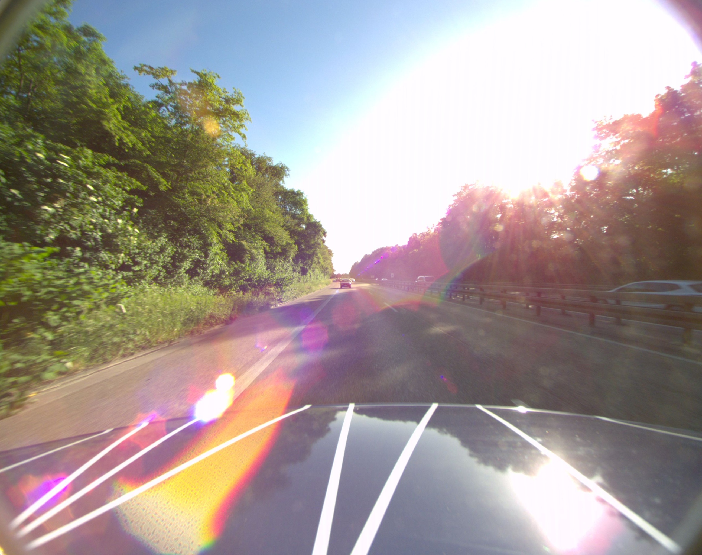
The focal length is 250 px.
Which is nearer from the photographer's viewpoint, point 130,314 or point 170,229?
point 130,314

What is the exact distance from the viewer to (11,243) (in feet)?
20.0

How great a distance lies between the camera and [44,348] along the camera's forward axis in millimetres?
4594

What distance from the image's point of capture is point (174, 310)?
320 inches

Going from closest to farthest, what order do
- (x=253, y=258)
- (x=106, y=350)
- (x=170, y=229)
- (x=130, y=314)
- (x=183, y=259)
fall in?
(x=106, y=350) → (x=130, y=314) → (x=170, y=229) → (x=183, y=259) → (x=253, y=258)

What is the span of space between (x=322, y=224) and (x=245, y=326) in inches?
1337

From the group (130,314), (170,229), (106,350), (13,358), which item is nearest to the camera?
(13,358)

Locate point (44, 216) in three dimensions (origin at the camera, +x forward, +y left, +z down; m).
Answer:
(6.20, 7.75, -1.60)

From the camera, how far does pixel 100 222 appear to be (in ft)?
25.6

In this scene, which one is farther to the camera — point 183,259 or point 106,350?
point 183,259

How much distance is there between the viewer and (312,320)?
1015cm

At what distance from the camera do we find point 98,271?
849cm

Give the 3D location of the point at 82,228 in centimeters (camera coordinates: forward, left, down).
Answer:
(714, 782, -151)

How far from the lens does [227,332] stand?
8327 millimetres

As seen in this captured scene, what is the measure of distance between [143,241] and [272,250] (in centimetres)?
1636

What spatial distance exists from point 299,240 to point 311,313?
2615 cm

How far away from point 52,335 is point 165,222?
338 inches

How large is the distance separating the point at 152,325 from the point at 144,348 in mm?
636

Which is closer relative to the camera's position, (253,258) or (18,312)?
(18,312)

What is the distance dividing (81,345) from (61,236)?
4176 mm

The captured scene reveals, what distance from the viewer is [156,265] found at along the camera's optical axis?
10379 millimetres

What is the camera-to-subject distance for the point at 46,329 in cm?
481

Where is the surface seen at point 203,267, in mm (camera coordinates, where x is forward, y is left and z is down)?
(14192, 8568, -764)
